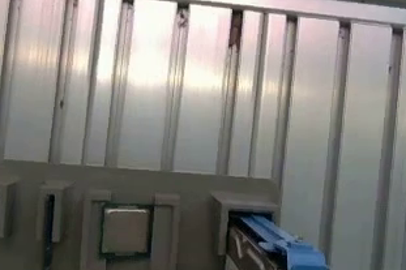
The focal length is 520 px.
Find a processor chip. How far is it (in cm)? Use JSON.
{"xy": [127, 230], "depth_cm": 35.2}
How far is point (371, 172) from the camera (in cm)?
37.8
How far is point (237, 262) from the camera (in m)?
0.290
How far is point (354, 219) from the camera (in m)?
0.377
